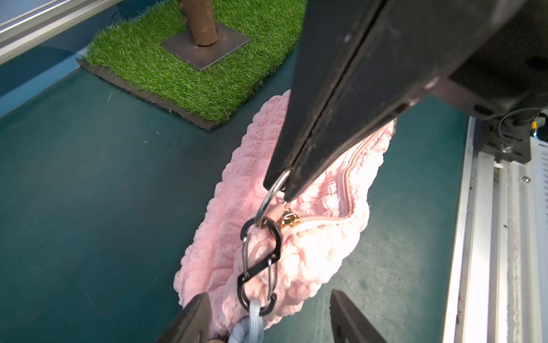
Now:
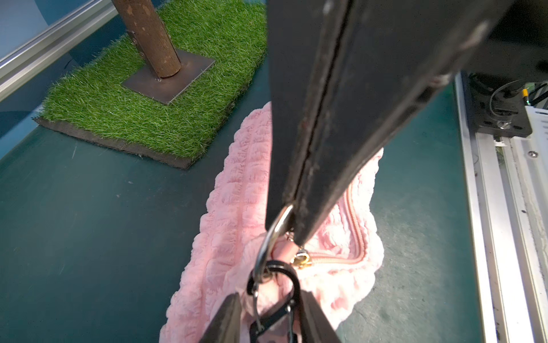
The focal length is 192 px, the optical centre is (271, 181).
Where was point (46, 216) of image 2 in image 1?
[81, 146]
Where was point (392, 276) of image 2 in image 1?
[377, 255]
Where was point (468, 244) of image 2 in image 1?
[448, 244]
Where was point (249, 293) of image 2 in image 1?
moved
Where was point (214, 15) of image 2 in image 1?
out of view
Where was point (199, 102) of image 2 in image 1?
[230, 74]
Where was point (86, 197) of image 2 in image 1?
[117, 137]
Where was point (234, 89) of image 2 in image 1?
[264, 68]
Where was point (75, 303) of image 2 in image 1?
[100, 222]
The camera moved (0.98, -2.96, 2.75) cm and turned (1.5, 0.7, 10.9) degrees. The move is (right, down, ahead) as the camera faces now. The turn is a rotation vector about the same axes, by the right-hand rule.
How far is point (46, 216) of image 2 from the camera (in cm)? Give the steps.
Same point in image 1: (81, 146)
Lens distortion: small
Without the rotation = (81, 146) rotated by (-1.5, -0.7, -10.9) degrees = (74, 188)
Disparity in x = 74 - 46 = 28 px
Pixels from centre = 74 - 271 = -197 px
Depth = (focal length × move right - pixels from centre × move ahead) / disparity = (192 × 0.98 - (-197) × 2.75) / 28 = (188.16 - (-541.75)) / 28 = 729.91 / 28 = 26.1 cm
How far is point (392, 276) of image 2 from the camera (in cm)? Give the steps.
Same point in image 1: (377, 255)
Lens distortion: small, but non-square pixels can throw off triangulation
Estimated depth ≈ 20.2 cm
